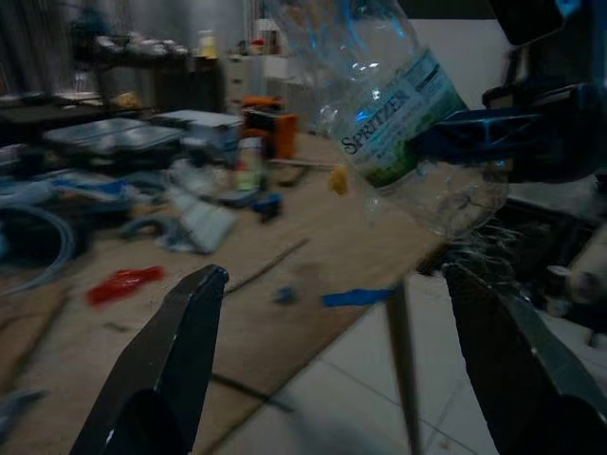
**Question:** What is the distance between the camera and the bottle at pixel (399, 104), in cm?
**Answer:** About 22.0 centimetres.

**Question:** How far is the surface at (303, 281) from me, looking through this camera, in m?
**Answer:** About 0.383 metres.

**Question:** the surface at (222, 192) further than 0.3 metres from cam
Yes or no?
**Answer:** Yes.

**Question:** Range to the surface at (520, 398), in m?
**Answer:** About 0.073 metres.

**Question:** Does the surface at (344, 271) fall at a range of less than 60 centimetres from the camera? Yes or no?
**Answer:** Yes.

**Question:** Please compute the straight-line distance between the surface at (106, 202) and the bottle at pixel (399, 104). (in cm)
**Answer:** About 41.1 centimetres.

